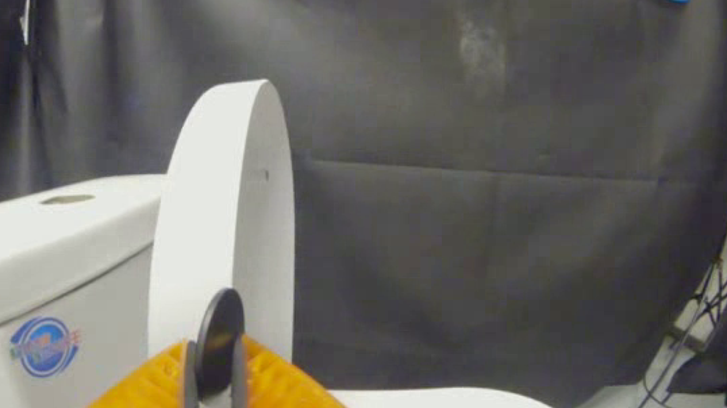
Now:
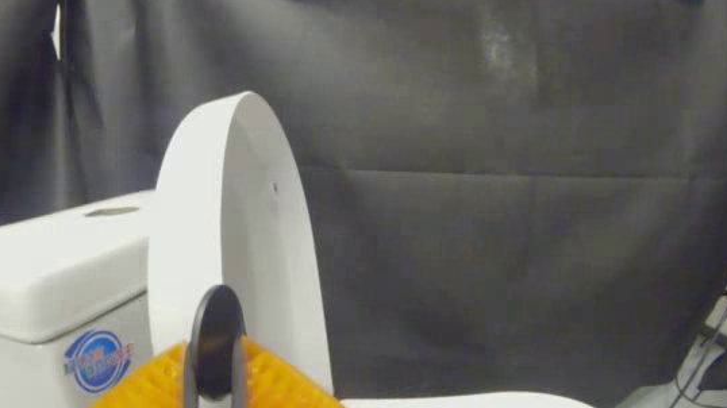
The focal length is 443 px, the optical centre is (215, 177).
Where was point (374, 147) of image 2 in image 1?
[338, 140]
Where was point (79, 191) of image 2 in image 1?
[42, 177]
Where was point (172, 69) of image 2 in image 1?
[139, 57]
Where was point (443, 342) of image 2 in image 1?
[404, 334]
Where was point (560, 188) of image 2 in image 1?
[524, 185]
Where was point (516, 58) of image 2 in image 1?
[485, 55]
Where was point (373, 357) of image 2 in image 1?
[331, 349]
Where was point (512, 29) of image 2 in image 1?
[483, 26]
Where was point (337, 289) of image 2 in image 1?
[297, 280]
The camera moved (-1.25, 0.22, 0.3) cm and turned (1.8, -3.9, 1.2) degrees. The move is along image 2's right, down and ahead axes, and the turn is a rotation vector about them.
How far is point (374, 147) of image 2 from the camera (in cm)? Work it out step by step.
In image 1: (338, 140)
Lens distortion: too large to triangulate
Estimated depth ≈ 67.1 cm
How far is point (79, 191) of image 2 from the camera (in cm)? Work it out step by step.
In image 1: (42, 177)
Lens distortion: too large to triangulate
Estimated depth ≈ 63.8 cm
